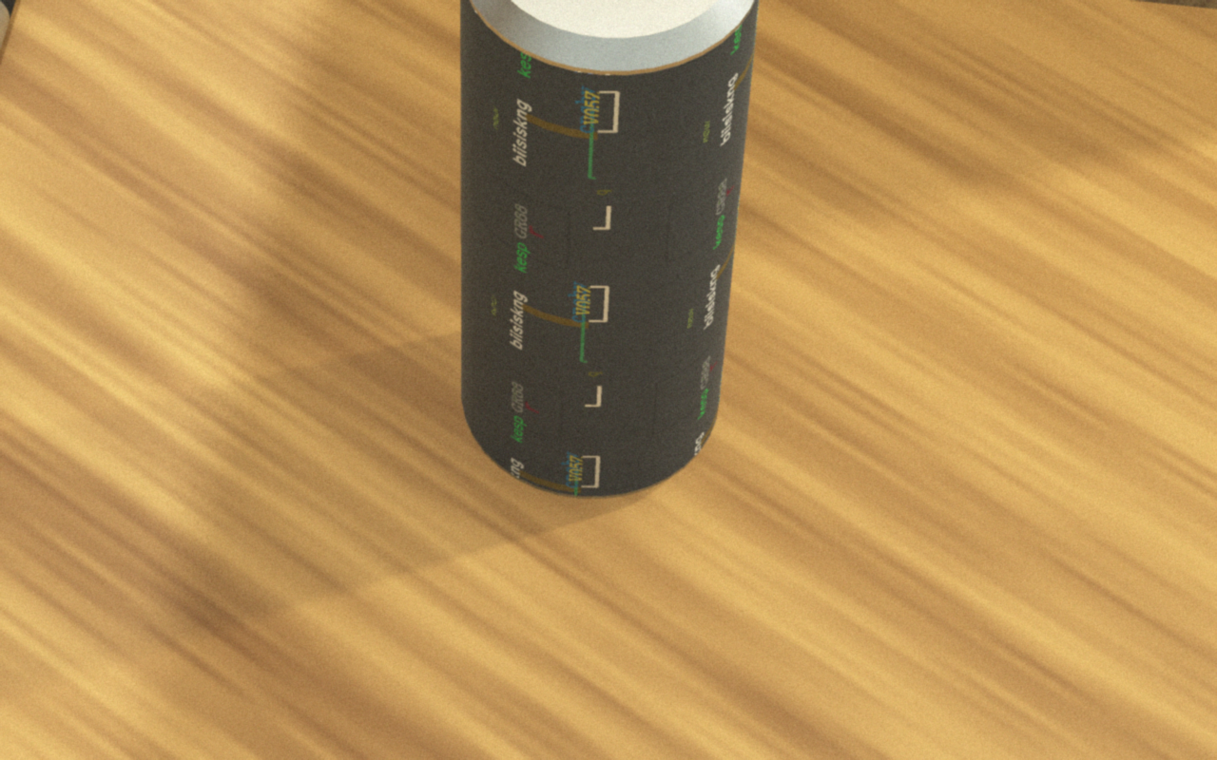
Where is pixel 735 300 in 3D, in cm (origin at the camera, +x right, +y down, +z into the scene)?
(2.7, -1.7, 70.5)

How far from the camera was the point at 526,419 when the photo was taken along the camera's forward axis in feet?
2.138

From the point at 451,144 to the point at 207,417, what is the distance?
9.0 cm

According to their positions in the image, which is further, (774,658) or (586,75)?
(774,658)

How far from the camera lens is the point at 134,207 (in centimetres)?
71.5

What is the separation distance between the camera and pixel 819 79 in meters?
0.745

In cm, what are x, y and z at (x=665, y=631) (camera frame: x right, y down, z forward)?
(1.1, 4.9, 65.3)

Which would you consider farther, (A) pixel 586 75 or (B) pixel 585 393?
(B) pixel 585 393

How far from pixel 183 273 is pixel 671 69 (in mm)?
171

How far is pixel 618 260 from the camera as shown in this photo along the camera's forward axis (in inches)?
23.92

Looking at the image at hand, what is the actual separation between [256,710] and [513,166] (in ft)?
0.400

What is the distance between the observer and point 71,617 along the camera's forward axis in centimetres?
65.1

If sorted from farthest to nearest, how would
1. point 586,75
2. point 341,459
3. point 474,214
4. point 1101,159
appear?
point 1101,159 → point 341,459 → point 474,214 → point 586,75

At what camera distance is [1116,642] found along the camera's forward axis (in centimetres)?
65.5

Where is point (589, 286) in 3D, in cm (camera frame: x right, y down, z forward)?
(-0.4, -1.7, 61.3)

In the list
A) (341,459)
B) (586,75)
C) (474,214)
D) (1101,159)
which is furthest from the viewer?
(1101,159)

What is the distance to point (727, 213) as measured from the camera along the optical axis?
0.619 m

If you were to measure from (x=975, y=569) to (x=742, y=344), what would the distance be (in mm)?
72

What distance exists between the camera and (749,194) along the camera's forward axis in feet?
2.373

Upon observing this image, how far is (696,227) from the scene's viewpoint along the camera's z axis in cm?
61.0

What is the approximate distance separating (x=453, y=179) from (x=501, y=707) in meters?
0.135

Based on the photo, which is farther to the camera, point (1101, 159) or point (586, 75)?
point (1101, 159)

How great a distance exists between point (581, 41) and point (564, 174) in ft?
0.104
